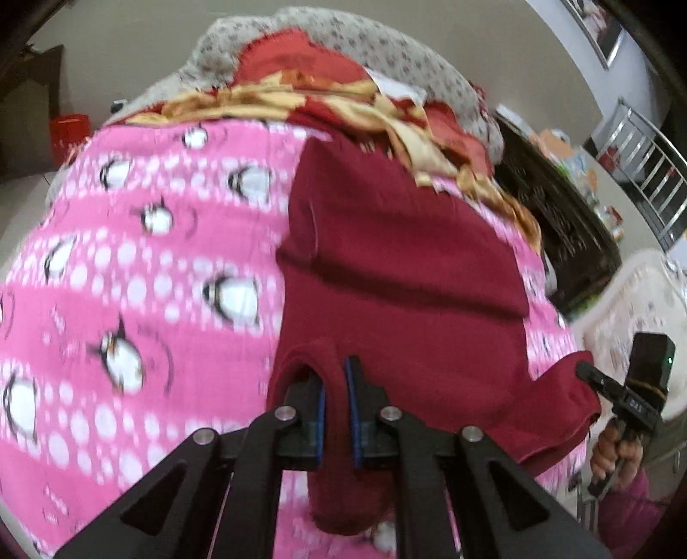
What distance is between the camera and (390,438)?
6.9 cm

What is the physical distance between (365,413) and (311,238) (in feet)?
0.64

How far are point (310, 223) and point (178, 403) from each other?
0.20m

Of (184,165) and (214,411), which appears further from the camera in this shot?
(184,165)

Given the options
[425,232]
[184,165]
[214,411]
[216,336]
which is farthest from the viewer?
[425,232]

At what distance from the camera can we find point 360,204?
0.927 feet

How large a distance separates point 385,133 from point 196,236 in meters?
0.31

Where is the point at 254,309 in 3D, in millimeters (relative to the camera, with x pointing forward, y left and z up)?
(217, 66, -13)

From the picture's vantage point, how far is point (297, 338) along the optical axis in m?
0.21

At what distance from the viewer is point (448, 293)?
0.918 feet

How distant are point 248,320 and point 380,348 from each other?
119 millimetres

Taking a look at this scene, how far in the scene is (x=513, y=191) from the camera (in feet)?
3.40

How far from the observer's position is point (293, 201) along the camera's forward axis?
0.839 feet

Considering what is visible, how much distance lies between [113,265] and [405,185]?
34.9cm

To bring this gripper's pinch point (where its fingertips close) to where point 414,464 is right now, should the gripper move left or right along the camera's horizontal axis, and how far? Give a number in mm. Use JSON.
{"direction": "right", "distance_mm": 21}

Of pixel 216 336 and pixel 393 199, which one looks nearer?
pixel 216 336

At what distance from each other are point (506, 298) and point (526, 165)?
116.7cm

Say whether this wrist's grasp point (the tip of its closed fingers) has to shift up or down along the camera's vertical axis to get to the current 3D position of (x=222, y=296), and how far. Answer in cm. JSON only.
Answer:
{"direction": "up", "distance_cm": 3.2}

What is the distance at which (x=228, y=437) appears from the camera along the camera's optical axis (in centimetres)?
6.8

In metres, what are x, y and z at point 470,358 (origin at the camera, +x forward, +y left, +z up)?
(0.265, -0.158, -0.074)

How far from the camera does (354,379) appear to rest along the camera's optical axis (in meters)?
0.10

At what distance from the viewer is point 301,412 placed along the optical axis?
0.264ft

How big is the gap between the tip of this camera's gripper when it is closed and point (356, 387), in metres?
0.04

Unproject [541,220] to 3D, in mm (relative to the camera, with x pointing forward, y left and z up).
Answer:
(910, -982, 345)

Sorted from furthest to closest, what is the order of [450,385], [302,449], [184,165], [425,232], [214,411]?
[425,232]
[184,165]
[450,385]
[214,411]
[302,449]

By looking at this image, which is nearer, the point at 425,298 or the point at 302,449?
the point at 302,449

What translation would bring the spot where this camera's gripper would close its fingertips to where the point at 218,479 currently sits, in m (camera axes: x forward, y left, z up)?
(-0.074, 0.032, -0.018)
